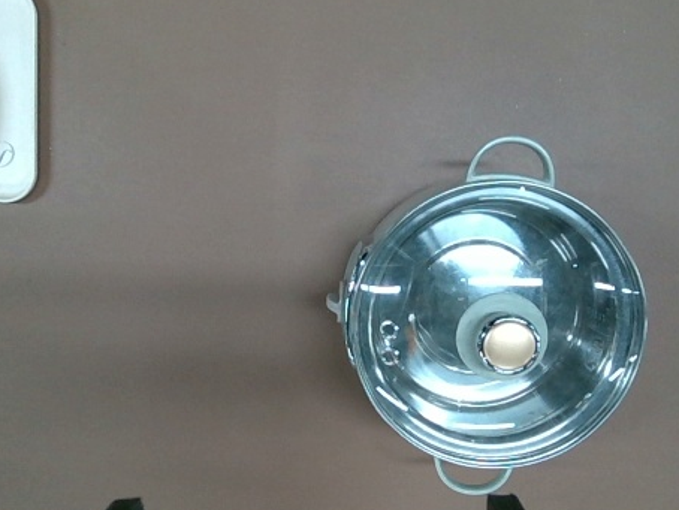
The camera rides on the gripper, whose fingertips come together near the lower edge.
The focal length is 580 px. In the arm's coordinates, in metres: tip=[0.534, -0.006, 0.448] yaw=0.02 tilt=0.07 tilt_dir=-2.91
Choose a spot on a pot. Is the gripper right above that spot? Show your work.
Pot: pixel (489, 304)
Where the gripper would land: (365, 315)
Gap right in the image ≈ 0.095 m
Gap up in the image ≈ 0.016 m
Image right, in the arm's axes = (cos(yaw), sin(yaw)) = (cos(0.02), sin(0.02)) = (1.000, 0.020)
Image up, in the arm's axes = (-sin(yaw), cos(yaw)) = (-0.020, 1.000)
Move = gap right × image right + gap up × image up = 0.095 × (1.000, 0.020) + 0.016 × (-0.020, 1.000) = (0.095, 0.018) m
New position = tip + move = (0.534, -0.006) + (0.095, 0.018) = (0.629, 0.012) m
Length of the move = √(0.095² + 0.018²) = 0.097 m
Lined up (within 0.02 m)? 0.097 ≥ 0.02, so no
